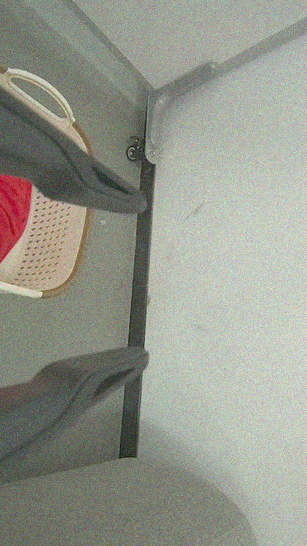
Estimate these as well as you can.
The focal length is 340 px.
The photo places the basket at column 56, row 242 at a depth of 20.7 in.
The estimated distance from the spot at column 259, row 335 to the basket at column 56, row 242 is 14.5 in.
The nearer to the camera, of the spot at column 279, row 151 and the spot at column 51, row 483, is the spot at column 51, row 483.
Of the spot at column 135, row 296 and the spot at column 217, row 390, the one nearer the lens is the spot at column 217, row 390.
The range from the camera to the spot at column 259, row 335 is 22.6 in.
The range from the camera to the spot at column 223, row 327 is 24.3 in.
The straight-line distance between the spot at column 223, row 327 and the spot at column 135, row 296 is 9.4 in.
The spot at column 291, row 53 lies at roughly 26.5 in from the camera.
